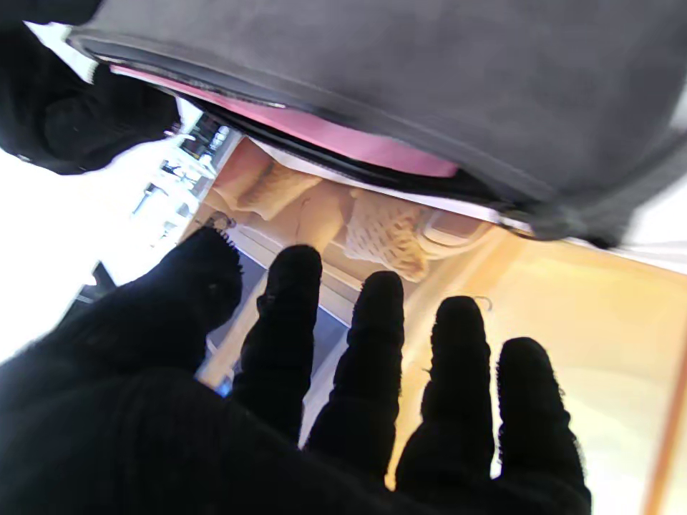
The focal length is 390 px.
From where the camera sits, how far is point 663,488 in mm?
355

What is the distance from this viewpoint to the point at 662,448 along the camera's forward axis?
372mm

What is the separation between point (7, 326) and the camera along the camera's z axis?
38.11 inches

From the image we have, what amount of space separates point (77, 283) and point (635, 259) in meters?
1.255

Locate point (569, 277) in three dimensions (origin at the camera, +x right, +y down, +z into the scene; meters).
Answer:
(0.288, 0.026, 0.515)

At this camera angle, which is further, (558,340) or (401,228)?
(401,228)

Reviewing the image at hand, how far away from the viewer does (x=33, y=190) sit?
0.874 metres

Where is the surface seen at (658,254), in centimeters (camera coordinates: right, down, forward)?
(34.3, -0.3, 44.5)

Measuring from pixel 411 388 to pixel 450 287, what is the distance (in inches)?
6.28

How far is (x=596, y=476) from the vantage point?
1.251ft

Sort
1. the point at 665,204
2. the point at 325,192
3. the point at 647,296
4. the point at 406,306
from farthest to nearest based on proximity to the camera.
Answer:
the point at 325,192, the point at 406,306, the point at 647,296, the point at 665,204

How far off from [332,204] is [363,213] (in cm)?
10.4

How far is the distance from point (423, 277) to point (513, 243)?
0.138 meters

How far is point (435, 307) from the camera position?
0.578 metres

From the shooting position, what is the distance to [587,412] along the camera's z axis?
16.35 inches

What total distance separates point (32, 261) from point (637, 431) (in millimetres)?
1225

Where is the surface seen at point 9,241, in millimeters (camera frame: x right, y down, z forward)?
(-801, -39, 883)

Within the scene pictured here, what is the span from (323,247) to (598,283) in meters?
0.463

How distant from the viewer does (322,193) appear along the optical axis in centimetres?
91.7

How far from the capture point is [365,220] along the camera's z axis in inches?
30.71

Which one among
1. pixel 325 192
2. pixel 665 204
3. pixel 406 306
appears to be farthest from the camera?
pixel 325 192

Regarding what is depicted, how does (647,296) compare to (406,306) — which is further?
(406,306)

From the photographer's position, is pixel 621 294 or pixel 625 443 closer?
pixel 625 443
